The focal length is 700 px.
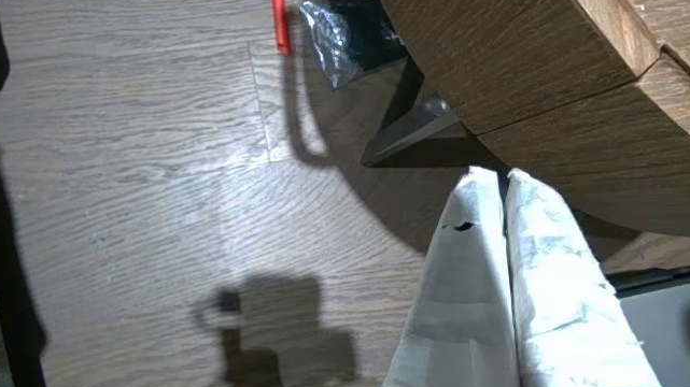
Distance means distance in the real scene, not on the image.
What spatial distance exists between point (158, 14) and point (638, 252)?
0.66 metres

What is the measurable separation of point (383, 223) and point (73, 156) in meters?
0.34

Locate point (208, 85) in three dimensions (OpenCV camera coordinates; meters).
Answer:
(-0.147, -0.118, 0.797)

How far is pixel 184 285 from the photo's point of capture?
2.579 feet

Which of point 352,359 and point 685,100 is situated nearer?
point 685,100

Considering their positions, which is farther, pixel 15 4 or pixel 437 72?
pixel 15 4

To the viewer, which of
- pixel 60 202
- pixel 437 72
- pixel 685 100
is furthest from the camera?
pixel 60 202

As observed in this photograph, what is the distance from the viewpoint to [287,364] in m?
0.80

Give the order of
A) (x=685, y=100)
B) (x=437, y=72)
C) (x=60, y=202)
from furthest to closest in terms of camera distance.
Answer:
(x=60, y=202), (x=437, y=72), (x=685, y=100)

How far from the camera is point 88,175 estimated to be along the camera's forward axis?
2.548 ft

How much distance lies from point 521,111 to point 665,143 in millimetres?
73

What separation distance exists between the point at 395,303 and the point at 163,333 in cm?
25.9

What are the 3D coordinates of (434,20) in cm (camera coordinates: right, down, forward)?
(3.8, -7.3, 29.7)

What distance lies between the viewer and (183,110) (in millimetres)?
792

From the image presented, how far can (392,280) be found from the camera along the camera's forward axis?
82.0 cm

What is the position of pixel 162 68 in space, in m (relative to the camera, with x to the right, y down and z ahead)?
(-0.194, -0.134, 0.791)

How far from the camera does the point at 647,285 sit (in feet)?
1.92

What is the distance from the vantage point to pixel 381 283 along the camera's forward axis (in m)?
0.82

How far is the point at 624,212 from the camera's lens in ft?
1.05

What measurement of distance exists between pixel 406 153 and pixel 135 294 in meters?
0.34

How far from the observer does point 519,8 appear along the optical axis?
0.23 metres
